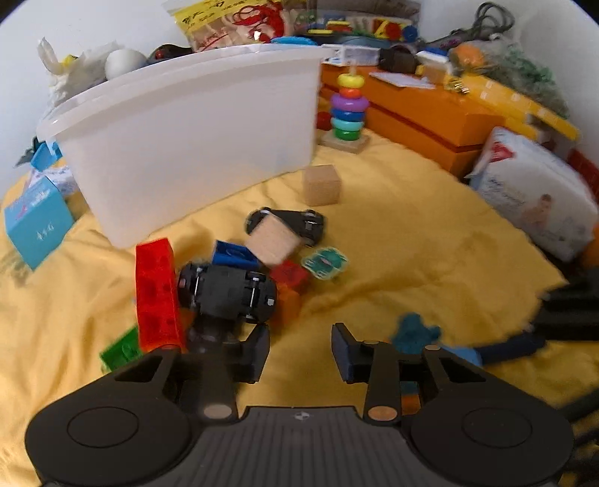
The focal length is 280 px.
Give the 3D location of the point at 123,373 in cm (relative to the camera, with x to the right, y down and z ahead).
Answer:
(-5.5, 3.3, 6.9)

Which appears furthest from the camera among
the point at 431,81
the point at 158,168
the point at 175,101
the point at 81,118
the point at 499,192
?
the point at 431,81

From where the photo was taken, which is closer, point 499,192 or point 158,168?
point 158,168

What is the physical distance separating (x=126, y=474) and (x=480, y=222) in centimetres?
30.5

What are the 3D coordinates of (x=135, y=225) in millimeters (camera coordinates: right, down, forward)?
(-144, -36, 213)

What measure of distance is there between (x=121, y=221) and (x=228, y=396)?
0.20 meters

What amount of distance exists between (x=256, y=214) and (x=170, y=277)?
0.09 meters

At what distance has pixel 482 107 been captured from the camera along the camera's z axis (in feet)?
0.92

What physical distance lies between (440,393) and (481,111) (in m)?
0.36

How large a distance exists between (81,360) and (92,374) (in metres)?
0.01

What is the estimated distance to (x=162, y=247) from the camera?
0.548 ft

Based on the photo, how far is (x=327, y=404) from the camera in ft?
0.47

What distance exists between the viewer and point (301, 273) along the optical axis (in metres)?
0.18

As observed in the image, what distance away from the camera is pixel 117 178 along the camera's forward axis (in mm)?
175

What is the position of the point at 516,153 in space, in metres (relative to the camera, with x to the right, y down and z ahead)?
(0.228, -0.119, 0.208)

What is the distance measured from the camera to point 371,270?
0.20 m

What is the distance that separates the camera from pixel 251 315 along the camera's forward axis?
5.91 inches

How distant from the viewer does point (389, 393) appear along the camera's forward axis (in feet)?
0.23

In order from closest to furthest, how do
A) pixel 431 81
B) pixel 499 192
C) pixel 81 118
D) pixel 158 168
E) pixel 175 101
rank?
pixel 81 118
pixel 175 101
pixel 158 168
pixel 499 192
pixel 431 81

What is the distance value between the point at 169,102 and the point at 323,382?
215 mm

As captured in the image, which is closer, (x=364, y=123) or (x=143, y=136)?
(x=143, y=136)

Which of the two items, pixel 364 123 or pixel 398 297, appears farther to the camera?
pixel 364 123

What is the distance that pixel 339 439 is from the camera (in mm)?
50
